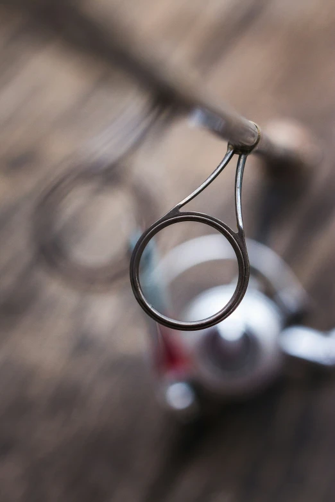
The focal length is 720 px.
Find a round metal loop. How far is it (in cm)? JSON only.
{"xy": [56, 242], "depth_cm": 16.9}
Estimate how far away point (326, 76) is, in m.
0.173
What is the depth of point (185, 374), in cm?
15.9
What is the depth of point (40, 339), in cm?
17.0
